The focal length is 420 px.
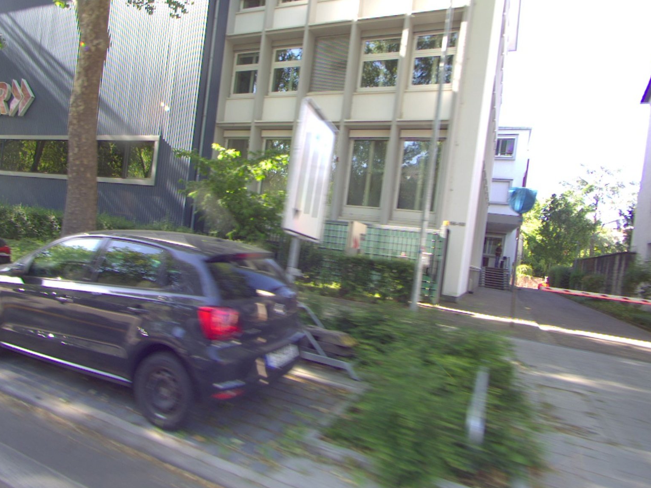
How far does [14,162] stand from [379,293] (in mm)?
19845

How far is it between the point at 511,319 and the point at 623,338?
2770 millimetres

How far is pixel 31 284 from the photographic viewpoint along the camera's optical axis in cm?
380

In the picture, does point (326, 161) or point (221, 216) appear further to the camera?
point (221, 216)

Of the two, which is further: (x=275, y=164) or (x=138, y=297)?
(x=275, y=164)

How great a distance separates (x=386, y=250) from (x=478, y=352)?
30.9 feet

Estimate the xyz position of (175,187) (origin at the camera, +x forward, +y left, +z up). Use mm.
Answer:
(16024, 5802, 2107)

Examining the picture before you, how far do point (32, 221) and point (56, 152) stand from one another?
537 centimetres

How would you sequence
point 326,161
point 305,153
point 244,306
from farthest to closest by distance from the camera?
point 326,161, point 305,153, point 244,306

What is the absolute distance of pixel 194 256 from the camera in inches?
130

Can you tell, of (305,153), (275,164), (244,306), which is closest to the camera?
(244,306)

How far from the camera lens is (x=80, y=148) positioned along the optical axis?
26.9ft

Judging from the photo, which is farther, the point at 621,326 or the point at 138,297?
the point at 621,326

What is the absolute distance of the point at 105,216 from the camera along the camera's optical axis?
14.0 metres

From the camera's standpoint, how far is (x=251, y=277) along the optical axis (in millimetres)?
3593

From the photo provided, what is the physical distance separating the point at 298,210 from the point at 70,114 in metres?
5.78

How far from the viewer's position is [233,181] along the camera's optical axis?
1232 centimetres

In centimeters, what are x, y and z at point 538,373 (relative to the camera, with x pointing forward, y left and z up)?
(622, -310, -183)

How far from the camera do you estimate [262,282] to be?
144 inches

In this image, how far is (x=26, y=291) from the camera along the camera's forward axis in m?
3.77

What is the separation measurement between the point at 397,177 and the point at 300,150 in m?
9.88

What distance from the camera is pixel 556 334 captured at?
10377mm

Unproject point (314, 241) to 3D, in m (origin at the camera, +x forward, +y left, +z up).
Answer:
(6.03, 0.17, 0.03)
